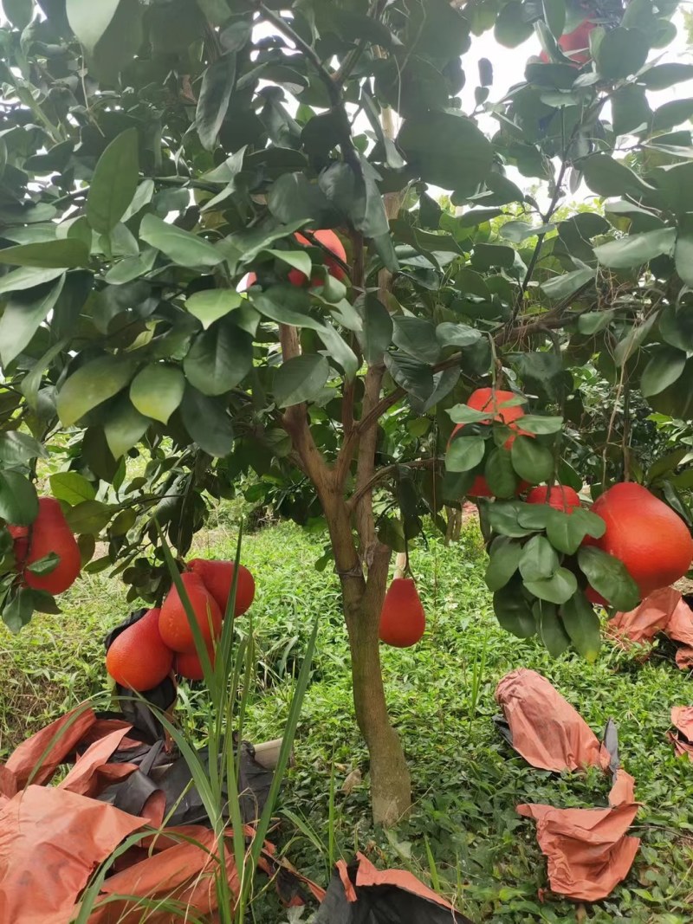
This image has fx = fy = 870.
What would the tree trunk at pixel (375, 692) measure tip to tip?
0.68 m
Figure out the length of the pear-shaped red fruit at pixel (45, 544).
0.17 m
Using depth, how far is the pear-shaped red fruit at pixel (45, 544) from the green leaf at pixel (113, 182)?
0.72 m
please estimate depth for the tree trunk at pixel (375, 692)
2.13 m
